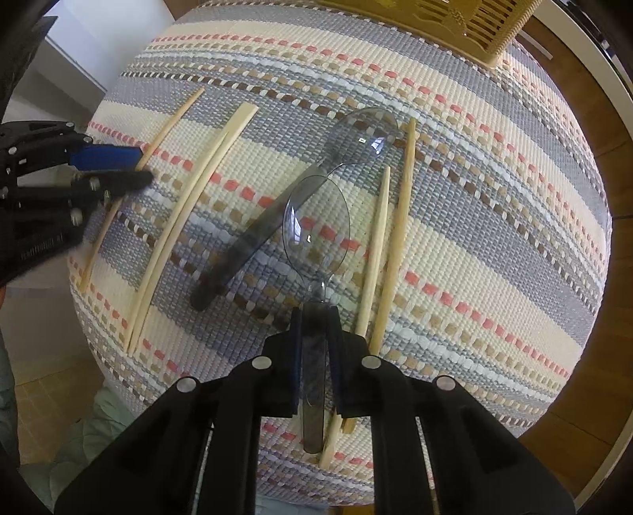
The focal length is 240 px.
Question: Give me the range from the camera to the point at (127,308).
Answer: 13.8 centimetres

Question: What's the depth of the point at (411,184) in this frame?
Answer: 12.9 centimetres

Question: What's the distance from my viewpoint to the point at (320,208)?
Answer: 13.2 centimetres

Question: distance camera the point at (237,229)
Answer: 13.5 centimetres

Question: Find the depth of the point at (222,104).
Answer: 13.9 centimetres

Question: Estimate the camera's range to the point at (231,290).
Answer: 13.4 centimetres

Question: what is distance of the point at (165,134) to the camera
Answer: 14.1 centimetres

